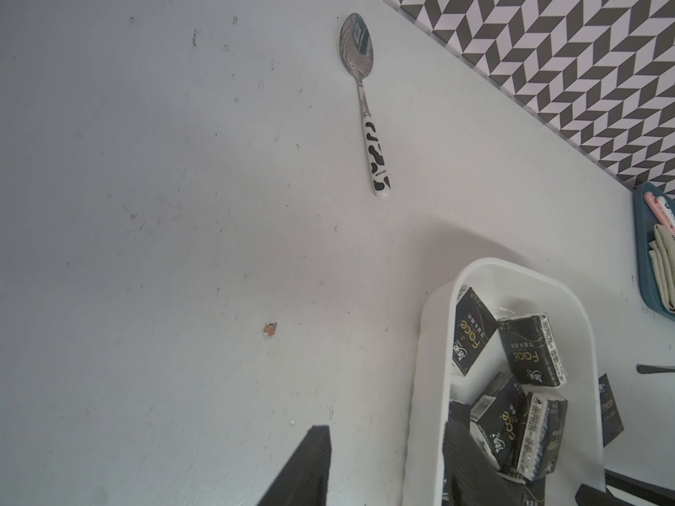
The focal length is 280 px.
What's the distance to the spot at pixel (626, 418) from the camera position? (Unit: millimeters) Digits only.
330
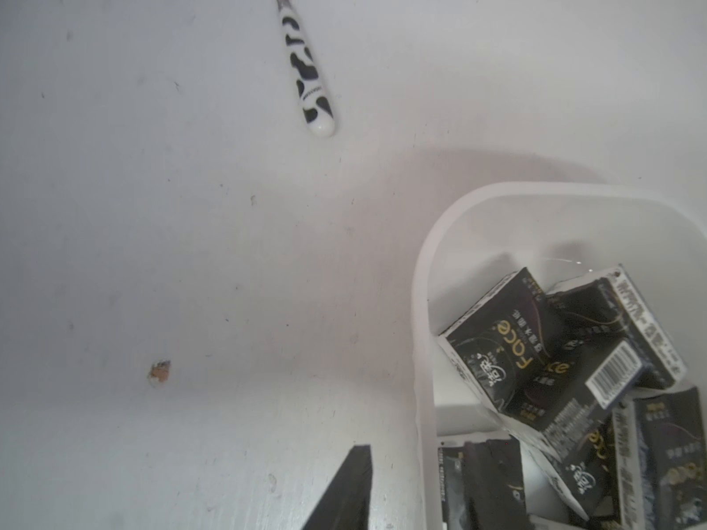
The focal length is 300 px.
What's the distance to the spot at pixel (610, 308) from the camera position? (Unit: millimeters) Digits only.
140
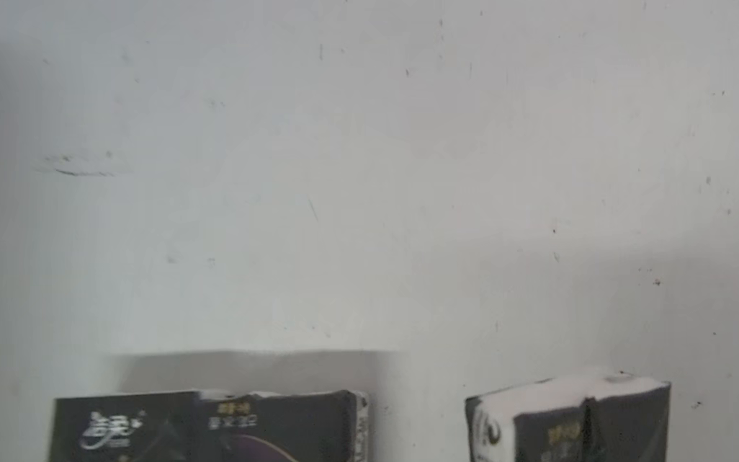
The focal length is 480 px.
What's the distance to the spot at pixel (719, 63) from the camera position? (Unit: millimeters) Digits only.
160
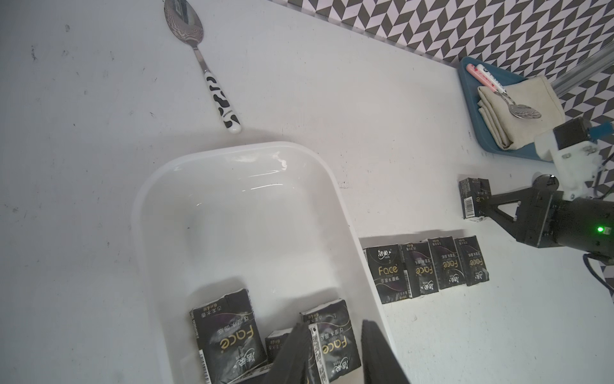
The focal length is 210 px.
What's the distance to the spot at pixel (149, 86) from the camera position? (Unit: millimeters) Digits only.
251
